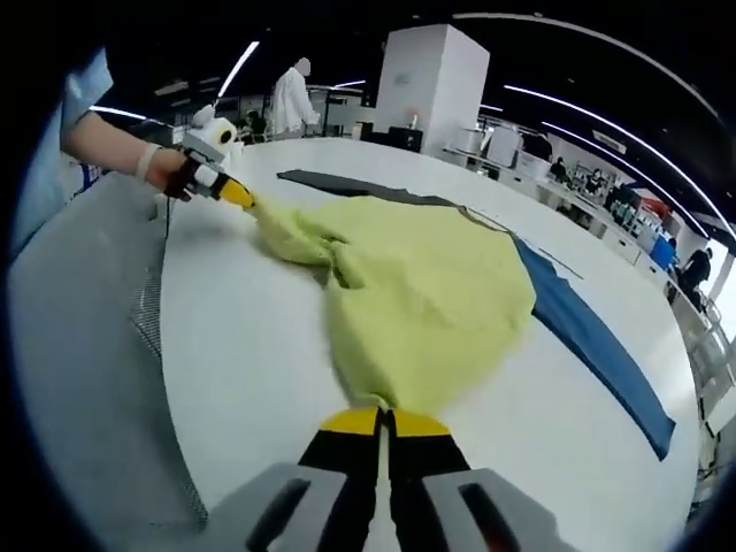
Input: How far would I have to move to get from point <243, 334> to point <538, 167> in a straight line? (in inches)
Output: 99.0
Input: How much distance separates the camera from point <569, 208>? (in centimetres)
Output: 335.8
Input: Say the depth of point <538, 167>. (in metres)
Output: 1.686
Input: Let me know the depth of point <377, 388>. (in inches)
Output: 5.6
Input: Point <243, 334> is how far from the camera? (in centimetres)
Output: 16.9
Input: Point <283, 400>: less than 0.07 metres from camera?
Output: nope
